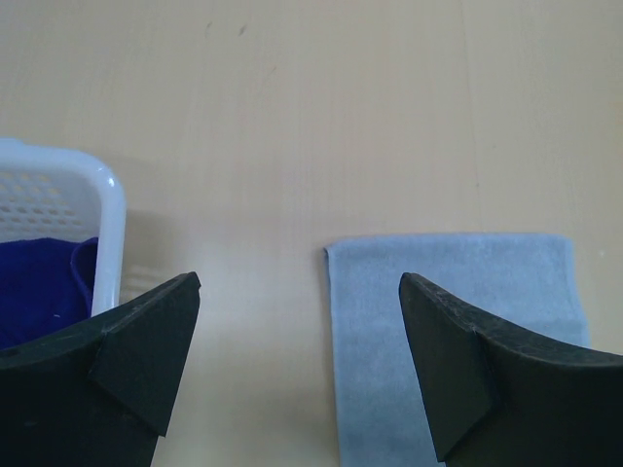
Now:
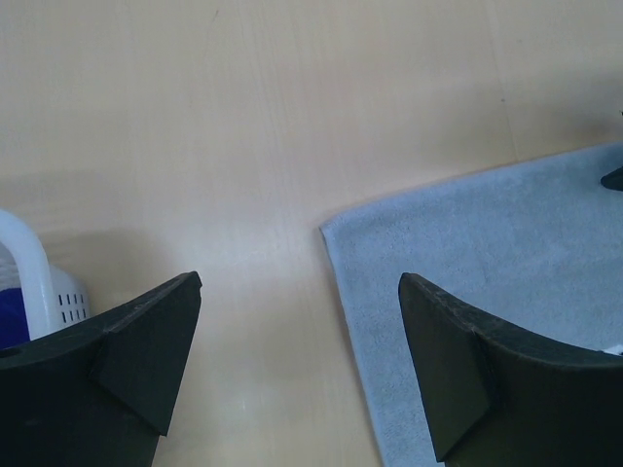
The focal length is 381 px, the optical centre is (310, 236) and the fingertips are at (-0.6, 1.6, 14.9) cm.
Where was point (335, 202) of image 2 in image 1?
[340, 232]
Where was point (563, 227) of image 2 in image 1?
[510, 289]
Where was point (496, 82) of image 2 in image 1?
[474, 171]
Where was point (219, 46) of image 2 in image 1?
[271, 92]
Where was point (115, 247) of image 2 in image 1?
[148, 230]
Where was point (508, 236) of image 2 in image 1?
[469, 288]
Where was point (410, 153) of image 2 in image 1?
[403, 207]
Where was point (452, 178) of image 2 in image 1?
[432, 233]
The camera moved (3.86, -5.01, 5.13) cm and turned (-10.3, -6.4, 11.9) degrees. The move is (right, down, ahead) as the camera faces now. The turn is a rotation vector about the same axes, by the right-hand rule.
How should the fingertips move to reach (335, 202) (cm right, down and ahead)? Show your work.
Same point in image 1: (340, 232)
Lens distortion: small
Without the rotation = (340, 232) rotated by (10.3, 6.4, -11.9) degrees = (375, 152)
Parallax in y = 152 - 202 = -50 px
Pixels from centre = 152 - 236 = -84 px
Depth = (focal length · move down - pixels from centre · move ahead) / parallax = (381 · (-5.01) - (-84) · 5.13) / (-50) = (-1908.81 - (-430.92)) / (-50) = -1477.89 / (-50) = 29.6 cm
Right of the camera = (x - centre x) · depth / focal length = (335 - 310) · 29.6 / 381 = 1.9 cm
Down from the camera = (y - centre y) · depth / focal length = (202 - 236) · 29.6 / 381 = -2.6 cm
From the fingertips = (right, down, depth) - fingertips = (1.9, -2.6, 29.6) - (-0.6, 1.6, 14.9) = (2.5, -4.2, 14.7) cm
Would the fingertips close on that exact spot? no
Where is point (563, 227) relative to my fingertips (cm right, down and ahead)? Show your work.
Same point in image 1: (510, 289)
Lens distortion: small
Without the rotation = (510, 289) rotated by (10.3, 6.4, -11.9) degrees = (568, 172)
Parallax in y = 172 - 227 = -55 px
Pixels from centre = 172 - 236 = -64 px
Depth = (focal length · move down - pixels from centre · move ahead) / parallax = (381 · (-5.01) - (-64) · 5.13) / (-55) = (-1908.81 - (-328.32)) / (-55) = -1580.49 / (-55) = 28.7 cm
Right of the camera ≈ 19.4 cm
Down from the camera ≈ -0.7 cm
From the fingertips = (right, down, depth) - fingertips = (19.4, -0.7, 28.7) - (-0.6, 1.6, 14.9) = (20.0, -2.3, 13.8) cm
Would the fingertips close on that exact spot? no
